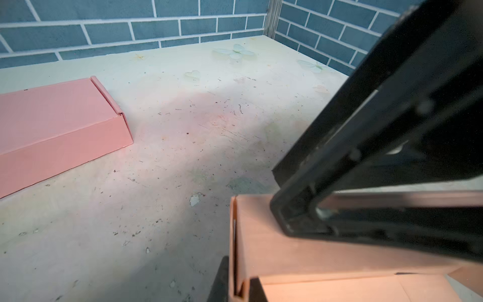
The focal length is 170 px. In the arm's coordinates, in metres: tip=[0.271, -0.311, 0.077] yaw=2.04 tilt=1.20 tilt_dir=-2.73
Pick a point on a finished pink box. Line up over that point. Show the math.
Finished pink box: pixel (64, 123)
Going straight down, the gripper lands at: (233, 263)
Gap right in the picture ≈ -0.177 m
Gap up in the picture ≈ 0.129 m
Picture right, in the arm's axes = (cos(yaw), sin(yaw)) = (cos(2.04), sin(2.04)) = (-0.452, 0.892)
Picture up, in the arm's axes = (-sin(yaw), cos(yaw)) = (-0.892, -0.452)
Move = gap right * picture right + gap up * picture up = -0.177 * (-0.452, 0.892) + 0.129 * (-0.892, -0.452) = (-0.035, -0.216) m
Target = tip + move = (0.271, -0.311) + (-0.035, -0.216) = (0.236, -0.527) m
Distance to move = sqrt((-0.035)^2 + (-0.216)^2) = 0.219 m
Lined up before moving (within 0.02 m)? 0.219 >= 0.02, so no
